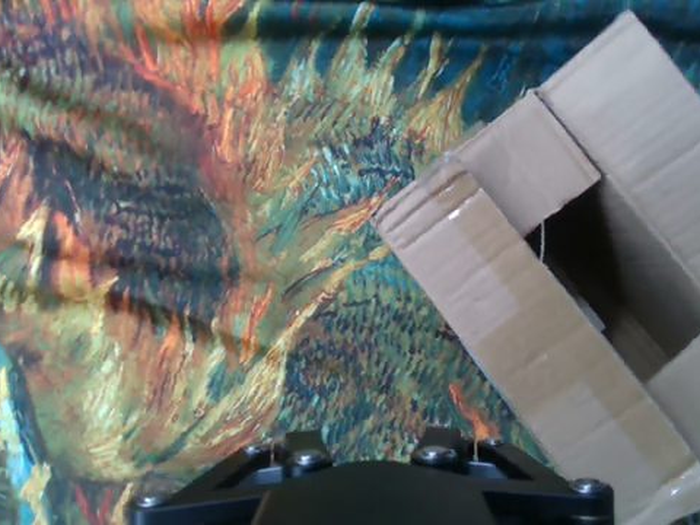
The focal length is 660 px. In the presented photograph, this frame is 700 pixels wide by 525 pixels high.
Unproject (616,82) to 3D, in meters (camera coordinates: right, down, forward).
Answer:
(0.129, -0.087, 0.313)

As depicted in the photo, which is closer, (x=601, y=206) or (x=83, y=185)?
(x=601, y=206)

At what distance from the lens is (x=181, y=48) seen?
491mm

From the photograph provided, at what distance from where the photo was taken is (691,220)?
0.313m

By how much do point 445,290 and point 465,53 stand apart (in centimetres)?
22.7

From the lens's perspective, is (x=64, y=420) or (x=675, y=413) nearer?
(x=675, y=413)

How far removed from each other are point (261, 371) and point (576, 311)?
0.799 feet

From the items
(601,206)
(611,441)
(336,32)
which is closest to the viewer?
(611,441)

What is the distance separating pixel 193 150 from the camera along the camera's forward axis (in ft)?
1.594

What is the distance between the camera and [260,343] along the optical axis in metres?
0.474

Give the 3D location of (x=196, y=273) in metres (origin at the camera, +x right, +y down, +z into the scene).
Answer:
(-0.110, 0.008, 0.481)

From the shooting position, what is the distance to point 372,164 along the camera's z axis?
48.1cm

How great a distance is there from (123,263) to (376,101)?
0.217 metres

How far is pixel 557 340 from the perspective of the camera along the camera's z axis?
12.60 inches

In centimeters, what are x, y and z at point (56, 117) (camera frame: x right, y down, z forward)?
(-21.2, -10.5, 49.0)

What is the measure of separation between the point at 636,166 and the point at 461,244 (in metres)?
0.094

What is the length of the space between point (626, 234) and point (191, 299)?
0.294 meters

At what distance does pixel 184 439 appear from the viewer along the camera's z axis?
18.86 inches

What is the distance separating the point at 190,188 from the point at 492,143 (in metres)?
0.239

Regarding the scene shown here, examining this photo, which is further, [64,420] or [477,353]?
[64,420]

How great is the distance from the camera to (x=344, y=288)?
477 millimetres

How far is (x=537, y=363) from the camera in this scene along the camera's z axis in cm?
32.4

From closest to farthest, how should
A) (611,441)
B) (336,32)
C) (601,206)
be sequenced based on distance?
(611,441) < (601,206) < (336,32)
